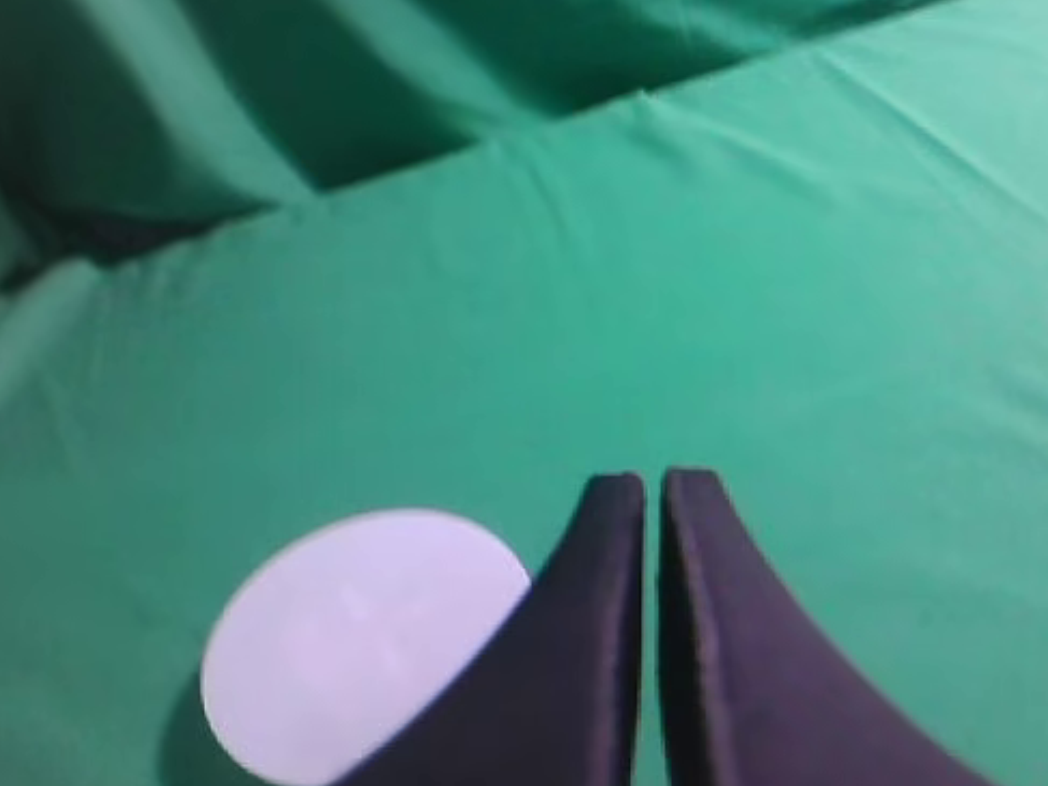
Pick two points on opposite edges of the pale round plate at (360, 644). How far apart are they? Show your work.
True span: about 11.6 cm
Opposite edges: (227, 752), (461, 518)
Span in the image = sqrt((461 - 227)^2 + (752 - 518)^2) = 331 px
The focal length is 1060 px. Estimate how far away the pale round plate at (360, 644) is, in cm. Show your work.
Distance = focal length * true span / span in the image = 1060 * 11.6 / 331 = 37.1 cm
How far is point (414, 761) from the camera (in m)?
0.066
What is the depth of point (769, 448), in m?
0.440
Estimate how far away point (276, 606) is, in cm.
40.3
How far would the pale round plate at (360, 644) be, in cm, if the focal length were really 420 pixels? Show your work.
Distance = focal length * true span / span in the image = 420 * 11.6 / 331 = 14.7 cm
